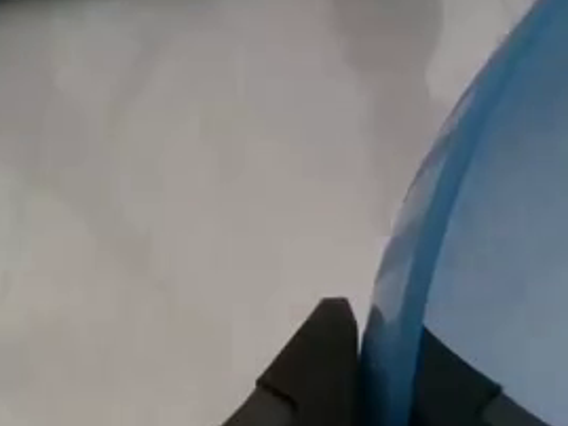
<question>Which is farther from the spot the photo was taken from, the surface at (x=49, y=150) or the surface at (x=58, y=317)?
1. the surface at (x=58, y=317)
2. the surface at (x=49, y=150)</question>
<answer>2</answer>
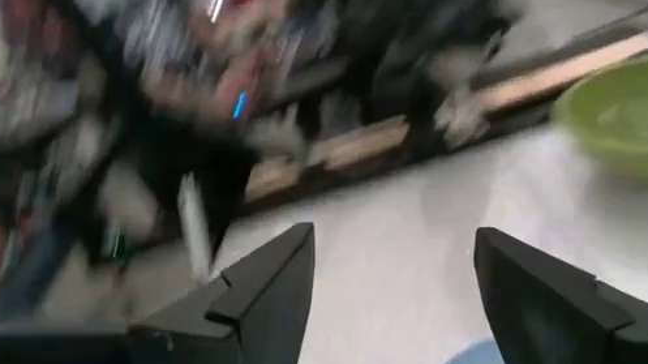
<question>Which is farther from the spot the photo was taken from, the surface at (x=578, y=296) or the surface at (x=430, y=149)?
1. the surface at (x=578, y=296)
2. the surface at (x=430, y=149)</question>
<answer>2</answer>
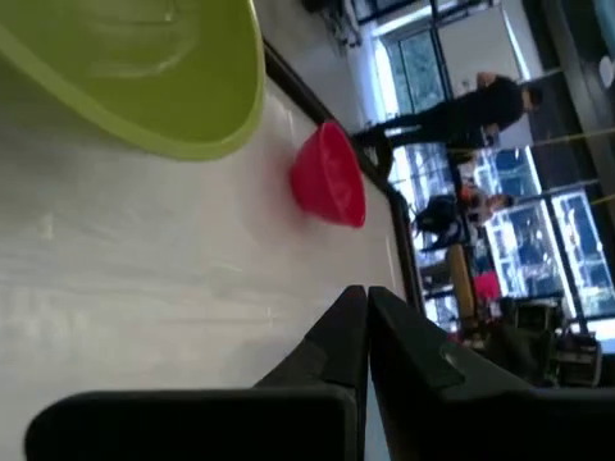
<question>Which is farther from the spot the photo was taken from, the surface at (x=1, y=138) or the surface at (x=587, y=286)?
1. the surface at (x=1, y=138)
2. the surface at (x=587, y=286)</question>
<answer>2</answer>
